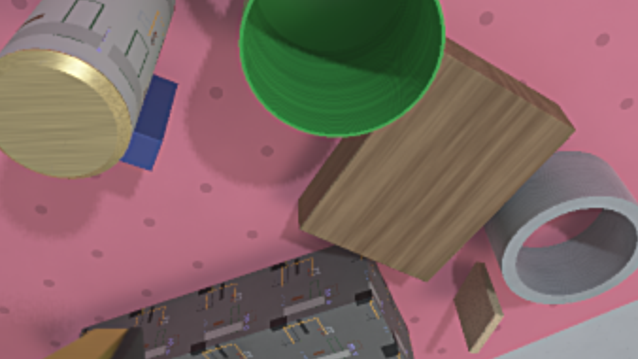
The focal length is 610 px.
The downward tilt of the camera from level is 54 deg.
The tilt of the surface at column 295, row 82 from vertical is 1 deg.
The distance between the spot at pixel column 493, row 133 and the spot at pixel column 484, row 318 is 145mm.
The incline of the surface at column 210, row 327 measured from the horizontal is 90 deg.
